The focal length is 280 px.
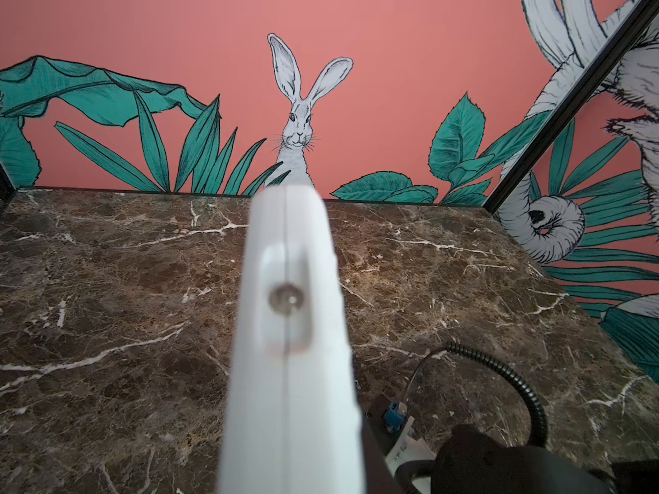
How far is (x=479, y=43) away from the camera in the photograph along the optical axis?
1.896 feet

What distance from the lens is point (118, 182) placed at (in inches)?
20.42

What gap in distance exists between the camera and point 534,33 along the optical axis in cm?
60.2

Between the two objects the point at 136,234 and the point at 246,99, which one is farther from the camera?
the point at 246,99

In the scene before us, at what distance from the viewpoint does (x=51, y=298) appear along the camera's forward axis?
13.49 inches

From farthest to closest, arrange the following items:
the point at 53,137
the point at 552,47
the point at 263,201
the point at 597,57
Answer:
the point at 597,57
the point at 552,47
the point at 53,137
the point at 263,201

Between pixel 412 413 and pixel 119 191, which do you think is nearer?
pixel 412 413

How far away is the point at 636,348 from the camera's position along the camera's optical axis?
66.1cm

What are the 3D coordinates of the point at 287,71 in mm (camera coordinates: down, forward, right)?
(-300, 493, -78)

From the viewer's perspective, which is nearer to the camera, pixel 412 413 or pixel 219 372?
pixel 219 372

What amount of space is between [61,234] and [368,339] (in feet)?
1.682

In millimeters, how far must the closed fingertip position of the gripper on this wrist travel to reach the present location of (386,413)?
205

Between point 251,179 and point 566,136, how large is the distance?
31.75 inches

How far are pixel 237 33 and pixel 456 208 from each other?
0.687 m

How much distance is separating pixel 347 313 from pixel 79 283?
1.316 ft

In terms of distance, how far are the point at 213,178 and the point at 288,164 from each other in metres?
0.167

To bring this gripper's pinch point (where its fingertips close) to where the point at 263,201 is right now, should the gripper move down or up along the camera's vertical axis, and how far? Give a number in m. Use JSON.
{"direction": "up", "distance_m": 0.061}

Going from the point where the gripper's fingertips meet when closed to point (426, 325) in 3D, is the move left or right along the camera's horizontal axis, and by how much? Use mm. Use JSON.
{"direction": "right", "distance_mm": 177}

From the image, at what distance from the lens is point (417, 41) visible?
53.4 centimetres

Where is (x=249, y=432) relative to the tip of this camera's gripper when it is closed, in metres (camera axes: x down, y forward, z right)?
(-0.015, -0.043, -0.006)

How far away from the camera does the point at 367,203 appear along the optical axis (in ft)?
2.447

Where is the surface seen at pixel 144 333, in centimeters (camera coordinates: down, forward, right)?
(10.7, 35.2, -24.6)

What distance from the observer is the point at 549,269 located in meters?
0.801

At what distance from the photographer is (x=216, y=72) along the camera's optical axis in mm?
455

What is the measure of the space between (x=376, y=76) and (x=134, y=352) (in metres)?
0.600

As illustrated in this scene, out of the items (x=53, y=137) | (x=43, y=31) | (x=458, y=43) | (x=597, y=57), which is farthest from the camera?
(x=597, y=57)

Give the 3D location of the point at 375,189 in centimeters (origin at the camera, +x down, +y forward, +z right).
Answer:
(-14.7, 75.4, 11.9)
